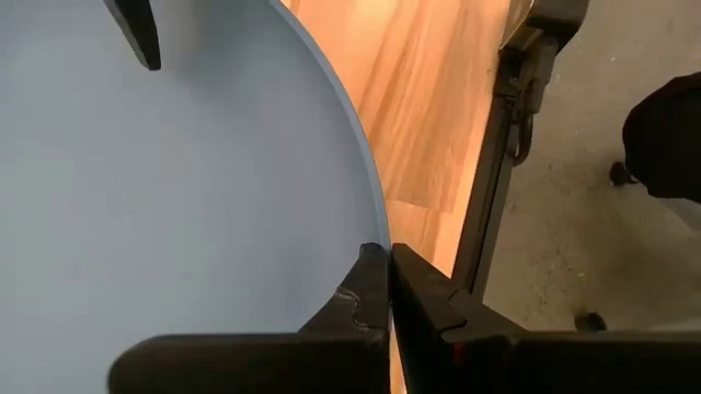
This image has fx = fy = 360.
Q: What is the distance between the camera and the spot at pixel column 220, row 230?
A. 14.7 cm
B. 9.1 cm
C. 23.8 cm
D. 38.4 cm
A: A
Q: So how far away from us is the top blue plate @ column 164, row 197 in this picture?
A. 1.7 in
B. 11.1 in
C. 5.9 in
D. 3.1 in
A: C
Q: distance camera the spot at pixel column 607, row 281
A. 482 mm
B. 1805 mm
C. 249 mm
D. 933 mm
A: D
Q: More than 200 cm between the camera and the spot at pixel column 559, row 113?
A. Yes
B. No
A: B
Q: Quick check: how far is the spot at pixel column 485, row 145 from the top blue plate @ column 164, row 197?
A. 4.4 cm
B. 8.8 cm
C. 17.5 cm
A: C
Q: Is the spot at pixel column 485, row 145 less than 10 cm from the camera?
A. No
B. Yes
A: A
